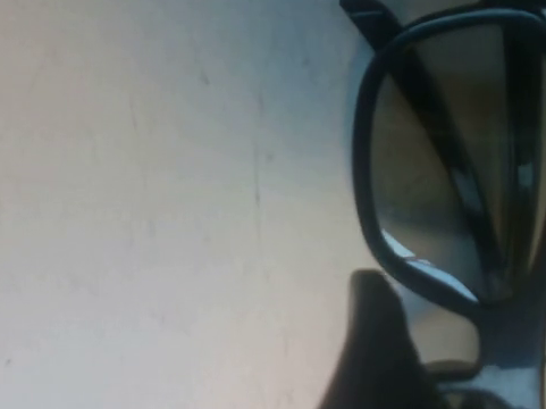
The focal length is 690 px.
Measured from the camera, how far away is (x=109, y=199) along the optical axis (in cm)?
16.6

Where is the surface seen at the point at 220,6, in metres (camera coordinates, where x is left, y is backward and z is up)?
(0.012, -0.155, 0.045)

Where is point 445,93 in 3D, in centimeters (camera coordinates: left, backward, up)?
(-3.8, -15.5, 2.5)

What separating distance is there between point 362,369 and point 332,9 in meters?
0.098

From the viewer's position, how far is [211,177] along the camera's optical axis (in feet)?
0.542

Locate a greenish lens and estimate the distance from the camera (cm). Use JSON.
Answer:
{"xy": [460, 173], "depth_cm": 15.6}

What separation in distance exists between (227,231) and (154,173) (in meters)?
0.023

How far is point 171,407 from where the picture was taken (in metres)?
0.181

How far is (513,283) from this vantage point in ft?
0.517

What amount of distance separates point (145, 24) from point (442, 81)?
68 millimetres

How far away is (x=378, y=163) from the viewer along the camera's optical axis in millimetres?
160

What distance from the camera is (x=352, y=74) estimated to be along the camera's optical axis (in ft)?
0.524

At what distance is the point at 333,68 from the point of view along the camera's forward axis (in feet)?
0.521

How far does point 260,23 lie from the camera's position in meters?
0.156

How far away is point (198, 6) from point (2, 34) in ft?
0.146
